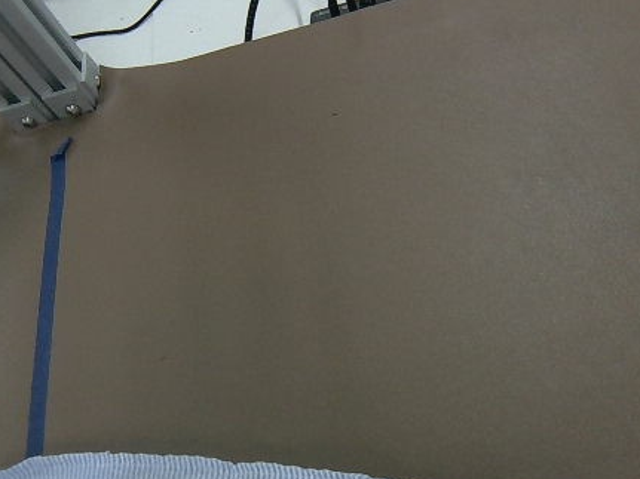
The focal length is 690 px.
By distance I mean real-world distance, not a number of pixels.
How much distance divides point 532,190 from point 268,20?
35.8cm

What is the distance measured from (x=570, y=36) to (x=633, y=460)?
0.243 metres

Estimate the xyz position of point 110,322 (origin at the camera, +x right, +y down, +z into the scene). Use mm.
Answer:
(-117, 47, 388)

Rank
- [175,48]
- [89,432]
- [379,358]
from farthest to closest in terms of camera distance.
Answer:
1. [175,48]
2. [89,432]
3. [379,358]

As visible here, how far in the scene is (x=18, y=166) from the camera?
1.533 feet

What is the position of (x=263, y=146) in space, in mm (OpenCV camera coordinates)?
(-34, -56, 422)

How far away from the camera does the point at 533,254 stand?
341 millimetres

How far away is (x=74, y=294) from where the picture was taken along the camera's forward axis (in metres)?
0.405

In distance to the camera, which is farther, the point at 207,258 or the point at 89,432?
the point at 207,258

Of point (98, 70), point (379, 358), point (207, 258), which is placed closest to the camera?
point (379, 358)

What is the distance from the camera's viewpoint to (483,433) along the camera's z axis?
30.5cm

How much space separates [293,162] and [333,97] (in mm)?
51

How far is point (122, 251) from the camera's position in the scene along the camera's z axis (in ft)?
1.347

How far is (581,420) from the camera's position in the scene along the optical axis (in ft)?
0.973

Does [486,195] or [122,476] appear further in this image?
[486,195]

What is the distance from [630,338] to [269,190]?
0.689ft

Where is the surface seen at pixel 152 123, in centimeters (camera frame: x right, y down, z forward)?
(-10.8, -7.5, 45.5)

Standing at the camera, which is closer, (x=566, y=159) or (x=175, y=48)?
(x=566, y=159)

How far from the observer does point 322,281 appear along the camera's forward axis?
36.5 cm

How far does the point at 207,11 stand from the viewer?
2.161 ft

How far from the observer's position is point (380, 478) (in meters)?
0.310

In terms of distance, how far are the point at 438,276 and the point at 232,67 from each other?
20.9cm

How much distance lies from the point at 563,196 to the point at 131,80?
0.966ft
